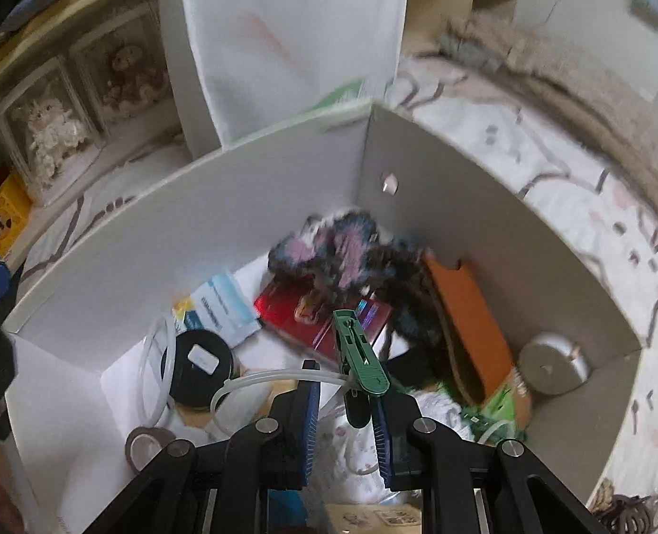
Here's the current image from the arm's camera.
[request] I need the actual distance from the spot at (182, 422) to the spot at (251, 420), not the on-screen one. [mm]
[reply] 76
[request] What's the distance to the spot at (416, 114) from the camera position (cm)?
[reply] 38.1
